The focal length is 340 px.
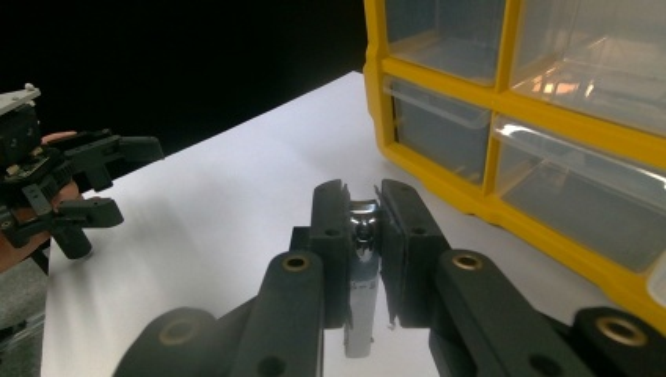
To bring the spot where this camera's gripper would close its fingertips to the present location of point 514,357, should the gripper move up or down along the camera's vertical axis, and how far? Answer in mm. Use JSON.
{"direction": "down", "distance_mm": 17}

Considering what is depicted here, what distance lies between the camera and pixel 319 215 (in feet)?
0.285

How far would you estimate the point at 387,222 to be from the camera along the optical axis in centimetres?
9.1

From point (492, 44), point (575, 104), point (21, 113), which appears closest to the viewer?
point (575, 104)

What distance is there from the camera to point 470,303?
0.189 ft

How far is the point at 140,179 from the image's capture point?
1.521 feet

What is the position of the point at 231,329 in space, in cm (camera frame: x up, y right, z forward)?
(-2.5, -1.8, 6.1)

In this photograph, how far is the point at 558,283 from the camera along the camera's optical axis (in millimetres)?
247

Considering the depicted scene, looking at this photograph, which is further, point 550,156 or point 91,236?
point 91,236

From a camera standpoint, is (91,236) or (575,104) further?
(91,236)

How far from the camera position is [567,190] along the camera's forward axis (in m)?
0.231

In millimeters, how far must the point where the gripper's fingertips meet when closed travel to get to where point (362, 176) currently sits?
273

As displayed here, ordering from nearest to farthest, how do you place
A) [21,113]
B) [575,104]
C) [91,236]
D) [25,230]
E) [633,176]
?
[633,176] < [575,104] < [25,230] < [21,113] < [91,236]

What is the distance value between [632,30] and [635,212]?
0.338 ft

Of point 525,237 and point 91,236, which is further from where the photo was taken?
point 91,236

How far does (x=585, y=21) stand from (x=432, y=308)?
186 millimetres

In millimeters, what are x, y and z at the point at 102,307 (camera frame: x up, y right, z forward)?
(-108, -208, 307)

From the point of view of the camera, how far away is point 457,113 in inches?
10.47

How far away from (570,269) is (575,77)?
0.143 metres

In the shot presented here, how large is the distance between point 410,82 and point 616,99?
0.152 m

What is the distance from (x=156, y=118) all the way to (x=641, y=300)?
0.872 meters

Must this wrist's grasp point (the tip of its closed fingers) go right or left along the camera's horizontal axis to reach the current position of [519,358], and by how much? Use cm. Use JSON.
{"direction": "right", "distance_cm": 1.7}

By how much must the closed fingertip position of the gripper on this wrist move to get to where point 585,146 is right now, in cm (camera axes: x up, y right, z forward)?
(3.0, 13.7, 8.3)

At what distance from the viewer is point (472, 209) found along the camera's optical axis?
0.988 ft

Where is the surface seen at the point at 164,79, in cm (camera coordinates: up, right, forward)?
(24.6, -38.1, 76.9)

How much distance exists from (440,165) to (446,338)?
0.279m

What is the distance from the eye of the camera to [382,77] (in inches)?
12.88
